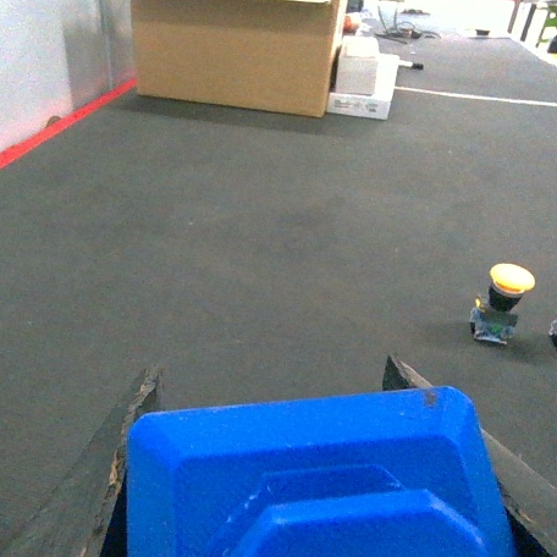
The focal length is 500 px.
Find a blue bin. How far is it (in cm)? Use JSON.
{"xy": [380, 474], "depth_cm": 6.2}
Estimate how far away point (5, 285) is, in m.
0.567
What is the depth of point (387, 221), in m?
0.725
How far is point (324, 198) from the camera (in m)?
0.780
